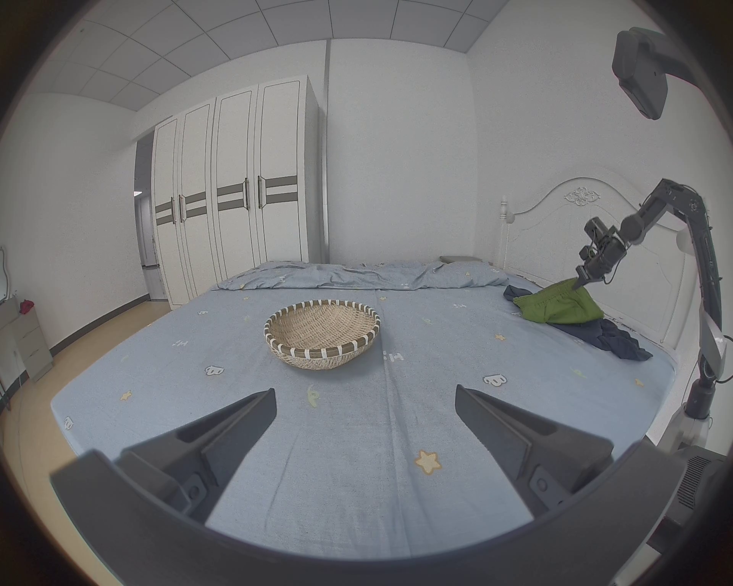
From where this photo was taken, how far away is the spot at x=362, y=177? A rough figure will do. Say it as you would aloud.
one hundred seventy-one centimetres
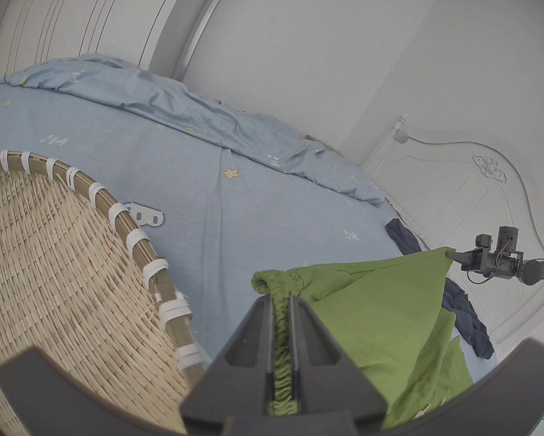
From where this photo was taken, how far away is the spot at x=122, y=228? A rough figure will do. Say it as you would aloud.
nine centimetres
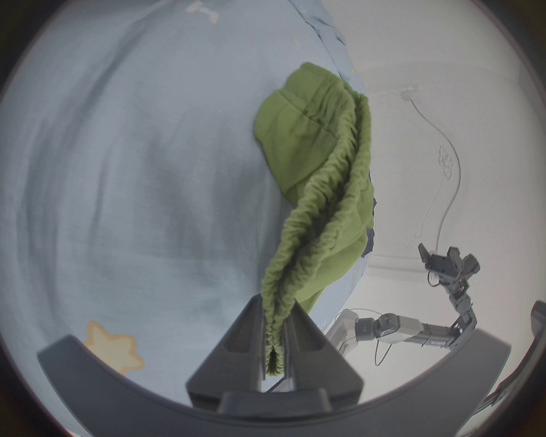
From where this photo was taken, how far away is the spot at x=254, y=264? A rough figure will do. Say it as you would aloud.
eleven centimetres
